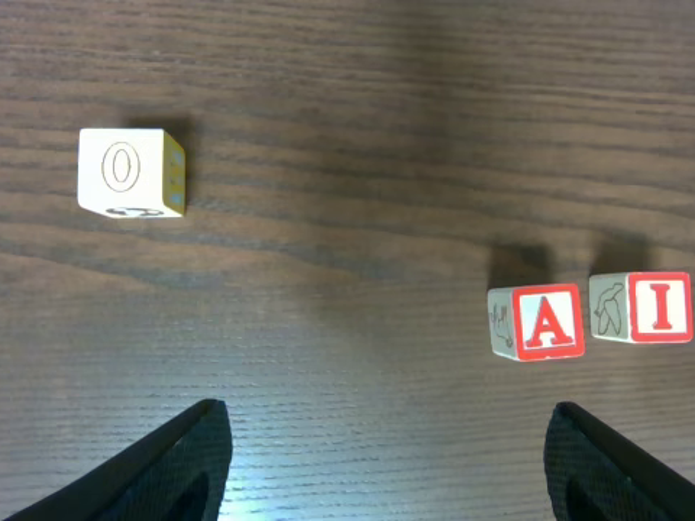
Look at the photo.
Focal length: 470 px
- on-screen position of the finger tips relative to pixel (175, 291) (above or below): below
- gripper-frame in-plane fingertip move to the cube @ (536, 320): right: 6.2 cm; down: 3.4 cm
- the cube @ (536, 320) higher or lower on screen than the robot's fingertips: higher
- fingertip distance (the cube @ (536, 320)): 11.5 cm
